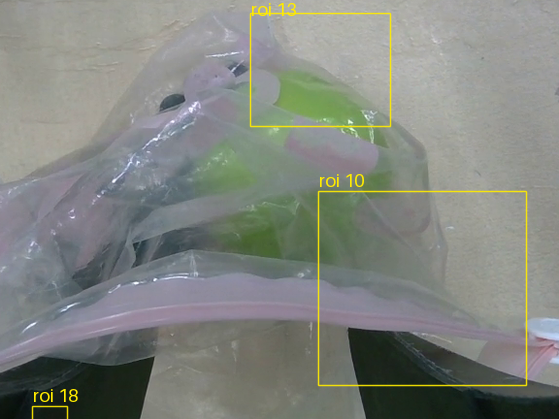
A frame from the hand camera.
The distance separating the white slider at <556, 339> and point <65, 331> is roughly 8 inches.
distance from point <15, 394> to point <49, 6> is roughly 10 inches
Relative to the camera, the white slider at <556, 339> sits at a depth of 7 inches.
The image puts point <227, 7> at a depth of 9 inches.
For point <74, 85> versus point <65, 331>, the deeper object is point <74, 85>.
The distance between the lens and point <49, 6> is 10 inches.
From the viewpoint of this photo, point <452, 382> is 3 inches away.
